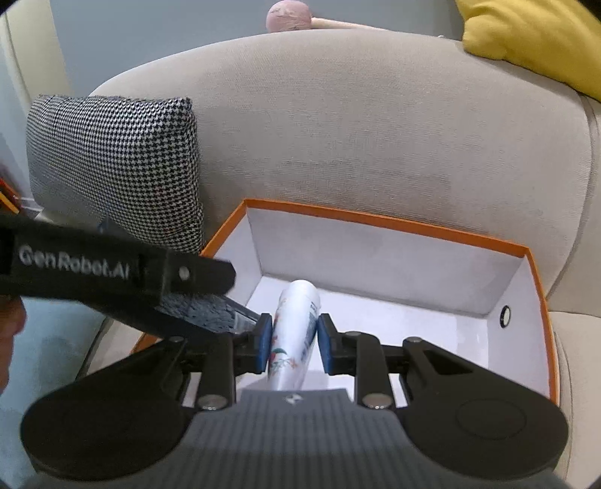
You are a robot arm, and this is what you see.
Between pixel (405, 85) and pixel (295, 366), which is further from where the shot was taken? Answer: pixel (405, 85)
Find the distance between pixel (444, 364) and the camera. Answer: ~7.5cm
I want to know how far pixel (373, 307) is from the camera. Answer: ~30.7cm
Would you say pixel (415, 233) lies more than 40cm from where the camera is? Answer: no
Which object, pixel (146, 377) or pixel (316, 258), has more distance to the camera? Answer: pixel (316, 258)
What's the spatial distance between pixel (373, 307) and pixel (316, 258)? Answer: ~8.6cm
